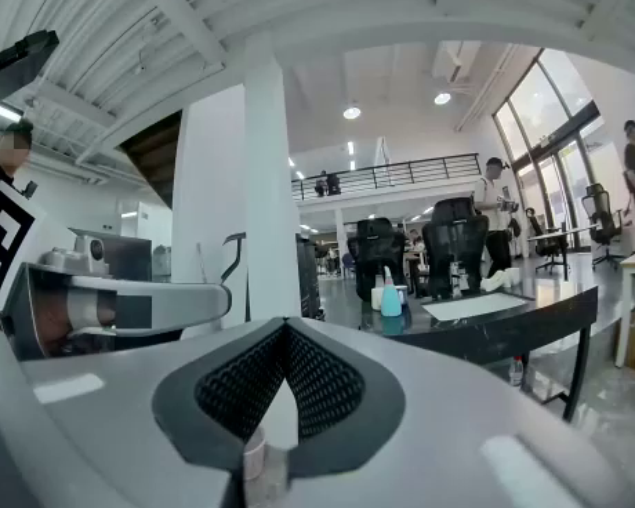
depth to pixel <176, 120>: 1.742 m
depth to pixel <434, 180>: 5.769 m
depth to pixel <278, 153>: 1.100 m
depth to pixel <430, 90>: 4.615 m
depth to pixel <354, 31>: 0.983 m
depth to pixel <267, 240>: 1.069 m
